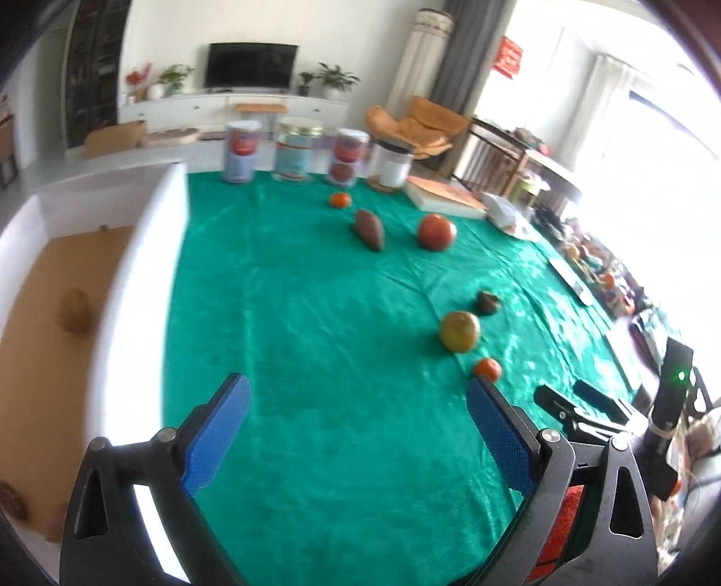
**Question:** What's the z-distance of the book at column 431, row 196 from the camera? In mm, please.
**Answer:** 582 millimeters

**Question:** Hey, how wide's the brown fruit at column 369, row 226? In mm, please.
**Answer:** 46 millimeters

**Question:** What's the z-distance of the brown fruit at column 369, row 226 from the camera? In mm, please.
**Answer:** 412 millimeters

